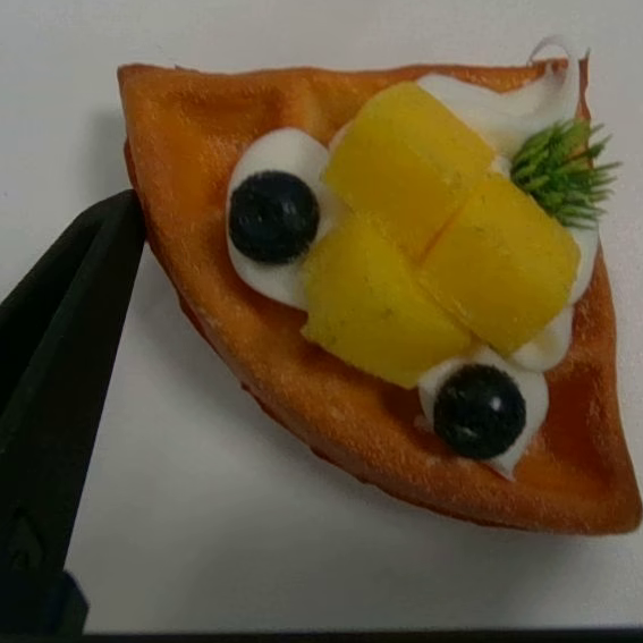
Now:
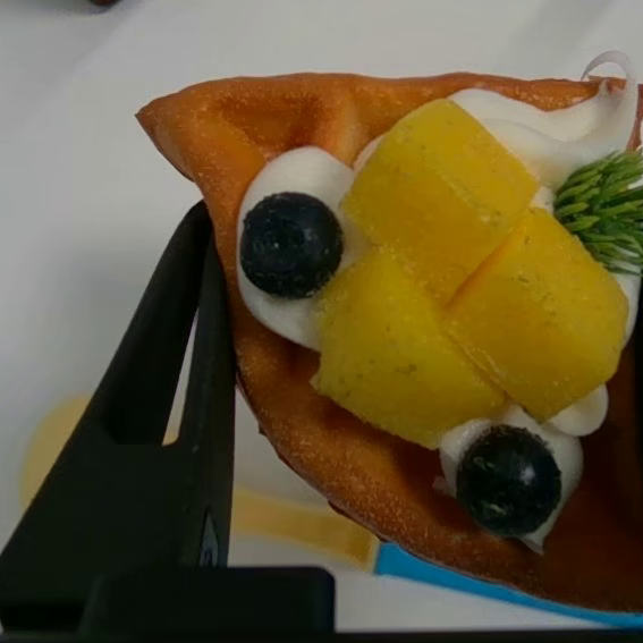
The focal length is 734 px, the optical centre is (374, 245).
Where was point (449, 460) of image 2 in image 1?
on the gripper
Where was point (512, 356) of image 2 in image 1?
moved
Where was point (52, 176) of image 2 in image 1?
out of view
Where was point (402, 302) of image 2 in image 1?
moved
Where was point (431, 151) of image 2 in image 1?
moved
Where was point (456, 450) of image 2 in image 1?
on the gripper
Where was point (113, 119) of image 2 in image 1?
out of view
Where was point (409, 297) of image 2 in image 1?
moved
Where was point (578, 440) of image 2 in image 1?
on the gripper
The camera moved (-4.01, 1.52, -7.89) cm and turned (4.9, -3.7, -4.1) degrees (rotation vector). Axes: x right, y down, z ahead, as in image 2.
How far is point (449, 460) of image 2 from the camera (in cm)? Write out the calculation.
Match in image 1: it moves with the camera, so can't triangulate
Depth ≈ 9.4 cm
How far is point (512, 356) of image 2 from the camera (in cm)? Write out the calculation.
Match in image 1: it moved, so can't triangulate
Depth ≈ 9.0 cm
